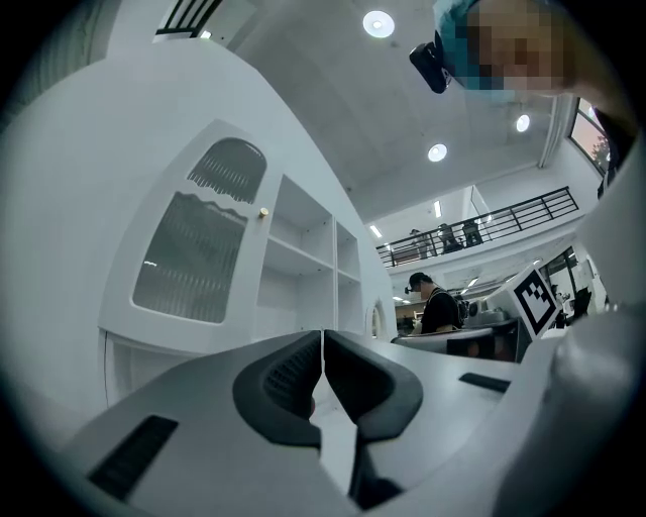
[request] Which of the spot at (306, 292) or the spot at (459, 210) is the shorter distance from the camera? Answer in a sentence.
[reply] Of the two, the spot at (306, 292) and the spot at (459, 210), the one nearest the camera is the spot at (306, 292).
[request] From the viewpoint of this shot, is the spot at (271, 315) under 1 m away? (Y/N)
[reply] Y.
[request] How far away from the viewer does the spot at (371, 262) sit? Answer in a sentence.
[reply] The camera is separated from the spot at (371, 262) by 1.97 m.
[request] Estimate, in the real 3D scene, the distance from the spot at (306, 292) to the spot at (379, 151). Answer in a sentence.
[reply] Going straight from the spot at (306, 292) to the spot at (379, 151) covers 4.91 m.
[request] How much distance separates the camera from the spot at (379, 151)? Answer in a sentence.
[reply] Looking through the camera, the spot at (379, 151) is about 3.91 m away.
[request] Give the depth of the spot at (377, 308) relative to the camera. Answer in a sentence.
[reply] The z-distance from the camera to the spot at (377, 308) is 1.75 m.
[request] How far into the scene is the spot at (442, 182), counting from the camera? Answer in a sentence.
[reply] In camera coordinates, the spot at (442, 182) has a depth of 4.11 m.
